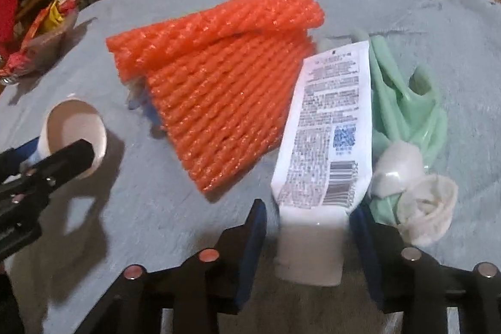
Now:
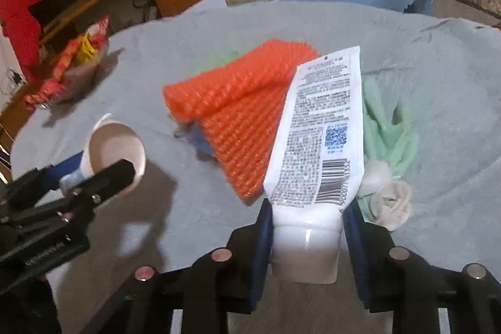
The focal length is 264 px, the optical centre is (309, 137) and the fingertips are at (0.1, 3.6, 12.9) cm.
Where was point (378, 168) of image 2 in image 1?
[405, 156]
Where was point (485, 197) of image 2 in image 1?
out of view
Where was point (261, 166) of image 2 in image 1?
[230, 146]
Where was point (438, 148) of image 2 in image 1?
[467, 129]
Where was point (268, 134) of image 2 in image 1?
[242, 99]
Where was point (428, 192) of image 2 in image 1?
[462, 187]
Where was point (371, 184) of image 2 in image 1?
[397, 180]
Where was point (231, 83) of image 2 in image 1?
[194, 22]
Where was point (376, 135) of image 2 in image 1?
[395, 108]
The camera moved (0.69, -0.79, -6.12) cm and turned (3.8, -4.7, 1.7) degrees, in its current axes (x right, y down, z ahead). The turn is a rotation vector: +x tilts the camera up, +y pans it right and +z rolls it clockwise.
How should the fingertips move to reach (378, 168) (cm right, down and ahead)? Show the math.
Match in image 1: (405, 156)
Lens distortion: small
Corrected for the turn = (405, 156) rotated by (-3.8, 4.7, -1.7) degrees = (432, 171)
Disparity in x = 432 − 378 = 54 px
Pixels from centre = 432 − 309 = 123 px
Depth = (focal length × move right − pixels from centre × move ahead) / disparity = (264 × 0.69 − 123 × (-6.12)) / 54 = (182.16 − (-752.76)) / 54 = 934.92 / 54 = 17.3 cm
Right of the camera ≈ 4.7 cm
Down from the camera ≈ 2.1 cm
Offset = (right, down, depth) − fingertips = (4.7, 2.1, 17.3) − (0.1, 3.6, 12.9) = (4.6, -1.5, 4.4) cm
Is that point where the fingertips would close? no
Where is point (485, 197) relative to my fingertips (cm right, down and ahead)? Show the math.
Match in image 1: out of view, so can't triangulate
Depth by eye ≈ 15.4 cm
Right of the camera ≈ 12.6 cm
Down from the camera ≈ 4.3 cm
Offset = (right, down, depth) − fingertips = (12.6, 4.3, 15.4) − (0.1, 3.6, 12.9) = (12.5, 0.7, 2.5) cm
Is that point where the fingertips would close? no
